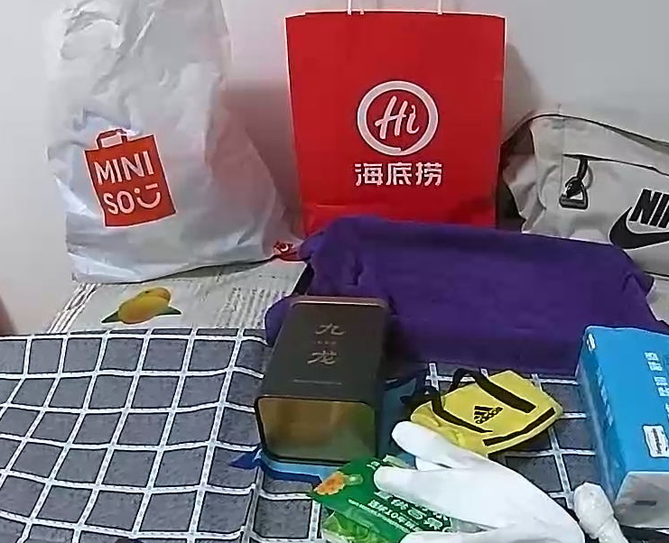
Is the white plastic bag at (141, 139) further back in the scene than the blue tissue pack at (656, 417)?
A: No
B: Yes
B
Report the point-to-point distance between the checked cloth at (151, 444) and the white glove at (476, 508).
A: 39.0 cm
B: 25.1 cm
C: 16.1 cm
B
Tell me how far it is between the grey pouch at (646, 202) and the blue tissue pack at (656, 417).
A: 3.6 cm
B: 7.7 cm
C: 34.9 cm
D: 16.4 cm
C
Is it more than 100 cm from the camera to the checked cloth at (151, 444)?
A: Yes
B: No
B
Based on this photo, what's the distance between the small yellow bag at (487, 409) and the red paper bag at (393, 119)?
A: 72.1 cm
B: 34.1 cm
B
What depth would a depth sensor at the camera report for the white glove at (476, 508)?
A: 14.9 cm
B: 25.7 cm
B
